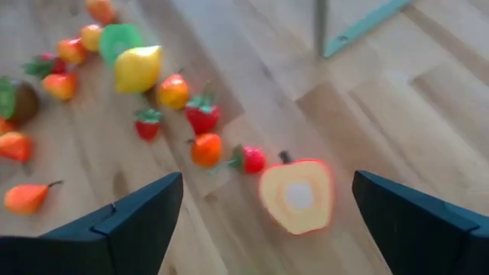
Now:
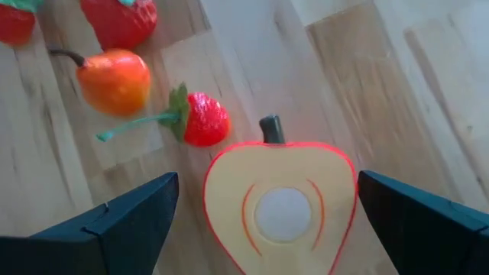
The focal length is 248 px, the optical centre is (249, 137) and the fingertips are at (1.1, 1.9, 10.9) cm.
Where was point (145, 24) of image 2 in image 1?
[215, 118]
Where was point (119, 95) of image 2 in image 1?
[209, 155]
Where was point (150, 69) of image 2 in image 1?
[221, 140]
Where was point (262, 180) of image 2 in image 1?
[285, 181]
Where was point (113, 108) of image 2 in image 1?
[206, 163]
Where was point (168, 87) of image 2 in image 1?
[230, 147]
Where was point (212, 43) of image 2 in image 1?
[247, 120]
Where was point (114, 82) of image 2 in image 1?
[207, 149]
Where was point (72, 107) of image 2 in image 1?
[182, 168]
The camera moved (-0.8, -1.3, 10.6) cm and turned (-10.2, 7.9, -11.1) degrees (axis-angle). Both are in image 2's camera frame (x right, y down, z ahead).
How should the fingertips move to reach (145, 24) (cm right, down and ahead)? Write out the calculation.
Same point in image 1: (215, 118)
Lens distortion: small
Without the rotation = (215, 118) rotated by (10.2, -7.9, 11.1) degrees = (187, 61)
Parallax in x = 187 − 145 = 42 px
Pixels from centre = 187 − 249 = -62 px
Depth = (focal length × move right − pixels from centre × move ahead) ÷ parallax = (248 × (-0.8) − (-62) × 10.6) ÷ 42 = (-198.4 − (-657.2)) ÷ 42 = 458.8 ÷ 42 = 10.9 cm
Right of the camera = (x − centre x) × depth ÷ focal length = (145 − 249) × 10.9 ÷ 248 = -4.6 cm
Down from the camera = (y − centre y) × depth ÷ focal length = (24 − 137) × 10.9 ÷ 248 = -5.0 cm
Offset = (right, down, depth) − fingertips = (-4.6, -5.0, 10.9) − (1.1, 1.9, 10.9) = (-5.7, -6.9, 0.0) cm
Between the fingers? no
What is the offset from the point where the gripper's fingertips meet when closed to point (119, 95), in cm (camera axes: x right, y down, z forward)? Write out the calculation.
Same point in image 1: (209, 155)
Lens distortion: small
Without the rotation = (209, 155) rotated by (10.2, -7.9, 11.1) degrees = (174, 99)
Parallax in x = 174 − 119 = 55 px
Pixels from centre = 174 − 249 = -75 px
Depth = (focal length × move right − pixels from centre × move ahead) ÷ parallax = (248 × (-0.8) − (-75) × 10.6) ÷ 55 = (-198.4 − (-795)) ÷ 55 = 596.6 ÷ 55 = 10.8 cm
Right of the camera = (x − centre x) × depth ÷ focal length = (119 − 249) × 10.8 ÷ 248 = -5.7 cm
Down from the camera = (y − centre y) × depth ÷ focal length = (95 − 137) × 10.8 ÷ 248 = -1.8 cm
Offset = (right, down, depth) − fingertips = (-5.7, -1.8, 10.8) − (1.1, 1.9, 10.9) = (-6.8, -3.7, -0.1) cm
Between the fingers? no
